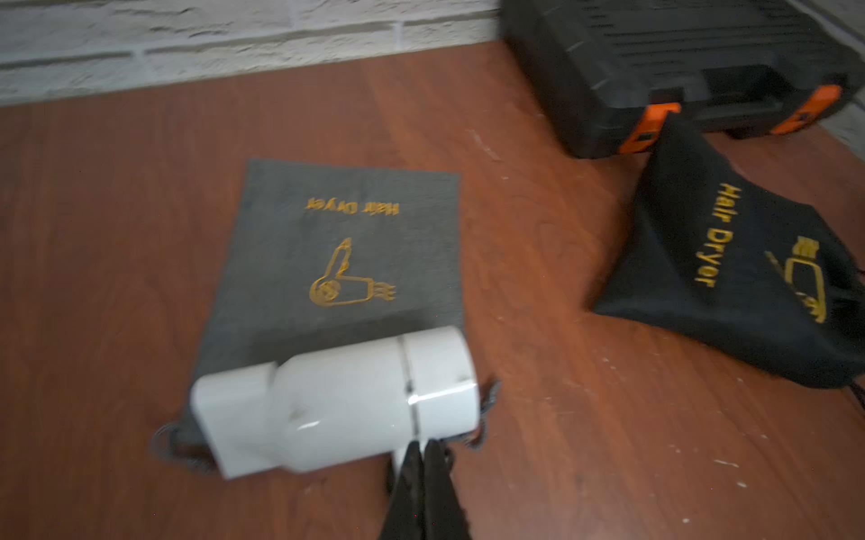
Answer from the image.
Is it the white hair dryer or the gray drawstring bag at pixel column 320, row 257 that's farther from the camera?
The gray drawstring bag lies farther out.
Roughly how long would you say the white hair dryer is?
It comes to about 0.158m.
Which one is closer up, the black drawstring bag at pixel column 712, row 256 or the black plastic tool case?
The black drawstring bag is nearer.
